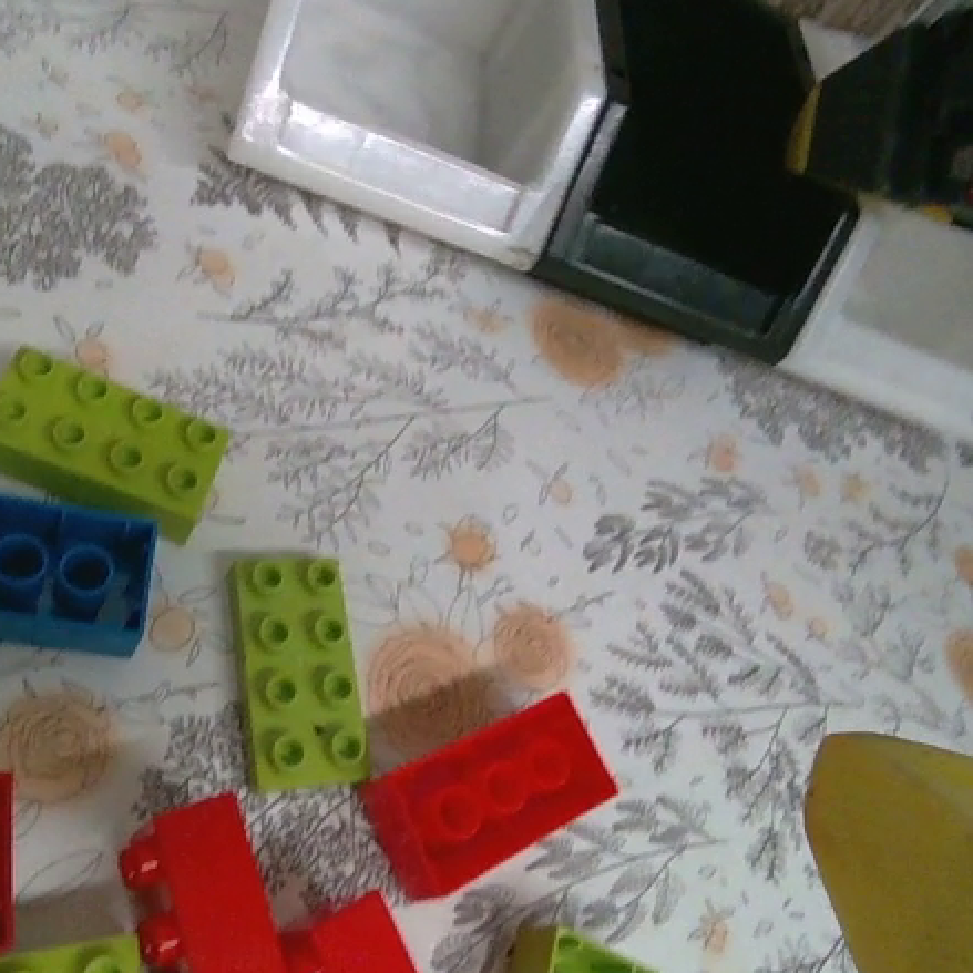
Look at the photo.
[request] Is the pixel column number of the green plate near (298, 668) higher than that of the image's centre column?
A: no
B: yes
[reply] A
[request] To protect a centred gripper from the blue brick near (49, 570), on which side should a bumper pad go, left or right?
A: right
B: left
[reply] B
